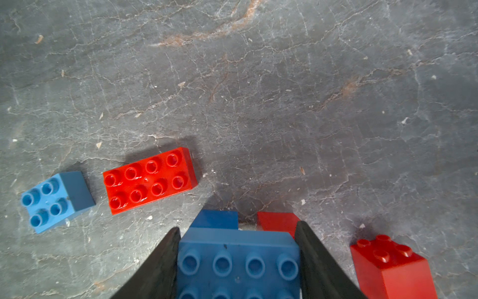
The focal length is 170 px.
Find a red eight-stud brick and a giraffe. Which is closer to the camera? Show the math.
Red eight-stud brick: pixel (150, 179), depth ≈ 12.9 cm
Giraffe: pixel (237, 256), depth ≈ 8.0 cm
Compare the depths: 8.0 < 12.9
Closer to the camera: giraffe
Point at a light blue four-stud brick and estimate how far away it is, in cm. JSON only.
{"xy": [52, 202], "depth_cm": 12.8}
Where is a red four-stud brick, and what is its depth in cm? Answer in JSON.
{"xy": [387, 261], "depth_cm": 11.5}
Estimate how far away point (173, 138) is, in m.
0.149
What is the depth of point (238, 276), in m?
0.077
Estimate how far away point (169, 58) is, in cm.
15.5
